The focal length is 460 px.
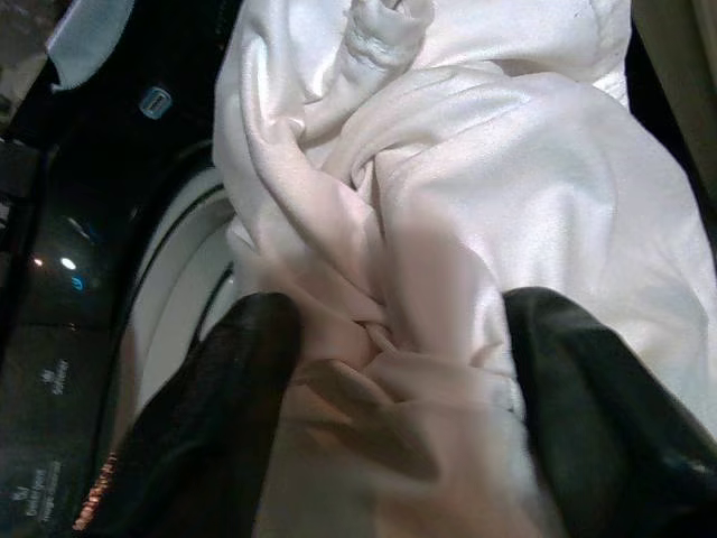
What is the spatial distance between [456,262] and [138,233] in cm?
38.5

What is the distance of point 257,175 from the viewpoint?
0.12 m

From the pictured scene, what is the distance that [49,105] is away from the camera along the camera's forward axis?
31.9cm

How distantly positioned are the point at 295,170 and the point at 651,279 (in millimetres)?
95

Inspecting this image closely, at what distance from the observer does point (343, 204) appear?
112 mm

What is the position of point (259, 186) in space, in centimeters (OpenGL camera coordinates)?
(-2.8, 2.2, -12.4)

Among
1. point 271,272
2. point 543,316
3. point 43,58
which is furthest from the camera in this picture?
point 43,58

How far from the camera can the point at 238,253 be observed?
0.428ft

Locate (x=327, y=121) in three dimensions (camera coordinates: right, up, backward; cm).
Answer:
(-1.0, 4.1, -12.6)

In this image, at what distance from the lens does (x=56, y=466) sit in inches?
13.61

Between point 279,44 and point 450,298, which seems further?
point 279,44

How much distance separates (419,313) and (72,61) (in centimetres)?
31.6

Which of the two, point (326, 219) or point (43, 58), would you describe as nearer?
point (326, 219)

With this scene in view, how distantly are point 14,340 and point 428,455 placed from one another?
14.55 inches

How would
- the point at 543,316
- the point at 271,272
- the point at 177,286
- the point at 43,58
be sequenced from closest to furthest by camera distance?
the point at 543,316
the point at 271,272
the point at 43,58
the point at 177,286

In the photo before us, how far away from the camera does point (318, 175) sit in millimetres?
115

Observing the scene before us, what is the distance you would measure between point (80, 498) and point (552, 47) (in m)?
0.43

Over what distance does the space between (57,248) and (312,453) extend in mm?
355

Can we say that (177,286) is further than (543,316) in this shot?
Yes

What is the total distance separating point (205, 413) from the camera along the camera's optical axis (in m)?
0.06

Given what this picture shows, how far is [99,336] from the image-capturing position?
1.254 feet

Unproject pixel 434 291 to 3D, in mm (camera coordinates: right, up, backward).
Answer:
(14, -5, -91)

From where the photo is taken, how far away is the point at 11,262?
33.4cm
